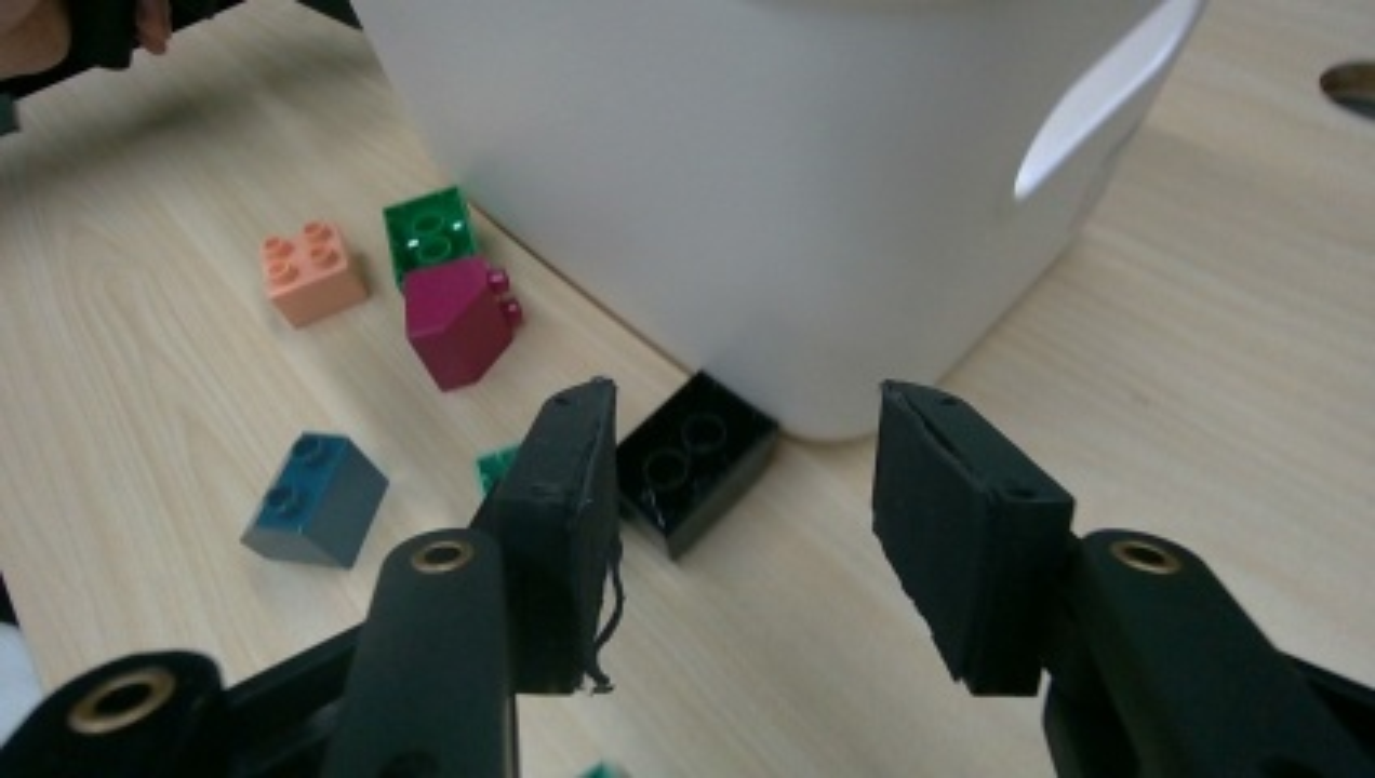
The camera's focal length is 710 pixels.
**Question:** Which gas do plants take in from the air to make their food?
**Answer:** Plants take in carbon dioxide to make their food.

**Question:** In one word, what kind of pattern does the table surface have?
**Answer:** Woodgrain

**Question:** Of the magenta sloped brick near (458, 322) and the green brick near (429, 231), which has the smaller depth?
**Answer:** magenta sloped brick

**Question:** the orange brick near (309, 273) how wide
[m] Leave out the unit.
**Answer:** 0.034

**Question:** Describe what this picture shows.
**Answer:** A black two-jaw gripper is open above a light table with several colored toy bricks scattered beside a large white container.

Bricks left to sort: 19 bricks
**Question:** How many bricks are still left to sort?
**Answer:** There are 19 bricks left to sort.

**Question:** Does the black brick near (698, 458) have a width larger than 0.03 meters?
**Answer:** yes

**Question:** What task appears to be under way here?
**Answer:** Picking up toy bricks

